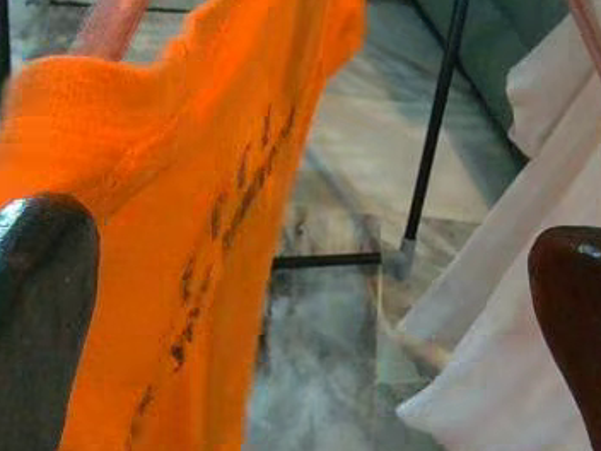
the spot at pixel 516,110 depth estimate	68 centimeters
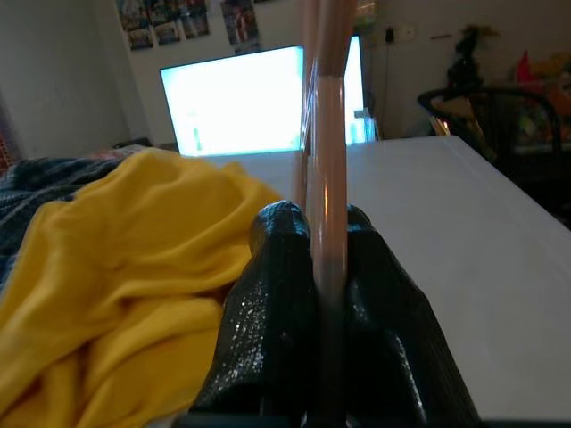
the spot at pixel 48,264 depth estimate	19 centimeters
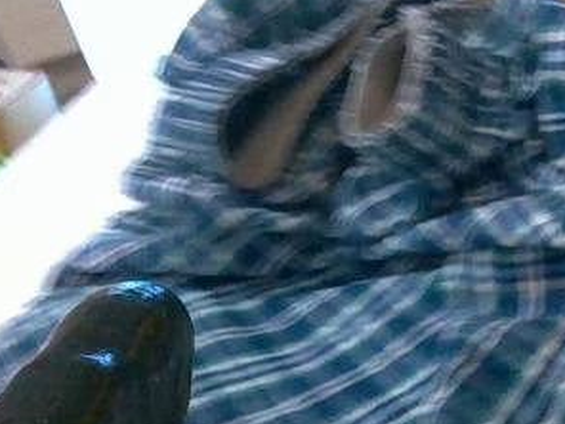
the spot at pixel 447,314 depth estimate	22 centimeters
